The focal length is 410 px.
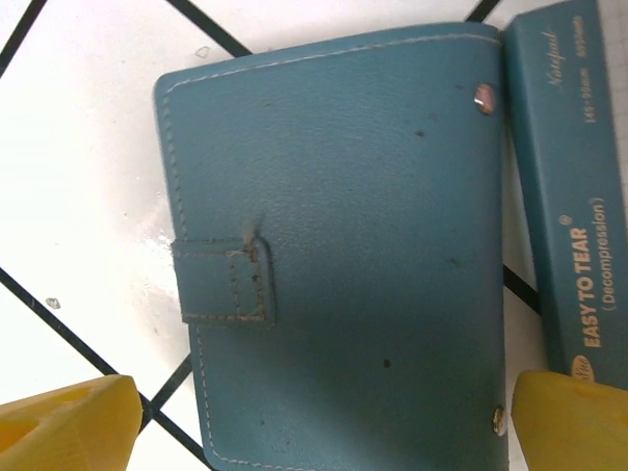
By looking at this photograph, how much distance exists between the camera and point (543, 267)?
0.313ft

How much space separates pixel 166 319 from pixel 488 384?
3.47 inches

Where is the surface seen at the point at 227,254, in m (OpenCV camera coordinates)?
(-0.020, 0.004, 0.096)

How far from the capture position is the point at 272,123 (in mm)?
91

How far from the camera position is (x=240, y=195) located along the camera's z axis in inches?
3.72

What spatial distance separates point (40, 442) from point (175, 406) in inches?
2.49

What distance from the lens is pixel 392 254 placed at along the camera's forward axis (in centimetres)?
8.9

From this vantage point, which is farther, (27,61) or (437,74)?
(27,61)

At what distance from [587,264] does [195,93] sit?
0.318 ft

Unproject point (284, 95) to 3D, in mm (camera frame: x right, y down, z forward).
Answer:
(-6, -31, 90)

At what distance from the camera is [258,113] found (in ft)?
0.301

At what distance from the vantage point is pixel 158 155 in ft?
0.383

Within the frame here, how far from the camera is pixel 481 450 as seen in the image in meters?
0.090

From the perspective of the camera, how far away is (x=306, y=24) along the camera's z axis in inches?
4.21

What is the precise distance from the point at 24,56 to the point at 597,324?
0.167m

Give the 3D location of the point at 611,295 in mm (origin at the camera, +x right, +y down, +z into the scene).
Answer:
(66, 13, 90)

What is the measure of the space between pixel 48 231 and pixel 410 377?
113 millimetres

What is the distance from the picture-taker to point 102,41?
4.56 inches

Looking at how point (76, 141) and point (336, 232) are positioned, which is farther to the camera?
point (76, 141)

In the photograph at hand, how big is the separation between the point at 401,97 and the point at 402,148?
1.0cm

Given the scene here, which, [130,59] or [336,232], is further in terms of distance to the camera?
[130,59]
